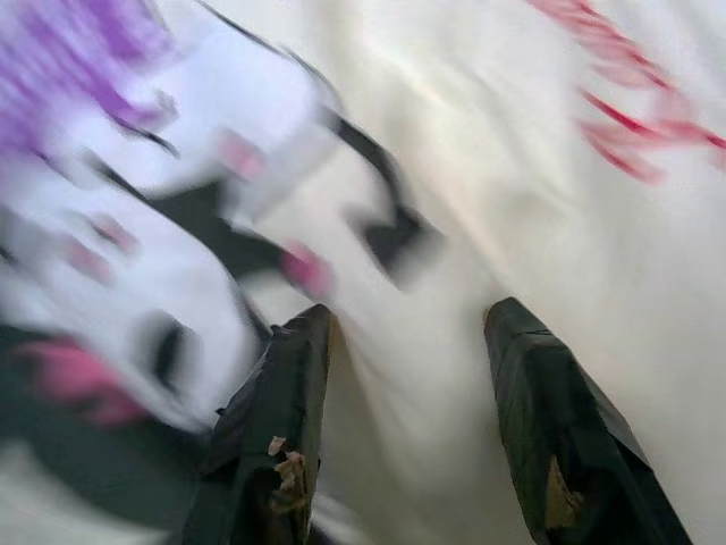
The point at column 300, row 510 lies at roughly 7.0 centimeters from the camera.
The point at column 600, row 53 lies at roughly 12.7 centimeters from the camera.
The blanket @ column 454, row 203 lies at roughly 11.5 centimeters from the camera.
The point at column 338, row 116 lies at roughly 12.5 centimeters from the camera.
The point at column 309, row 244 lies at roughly 11.6 centimeters from the camera.
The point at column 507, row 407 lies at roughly 8.6 centimeters from the camera.
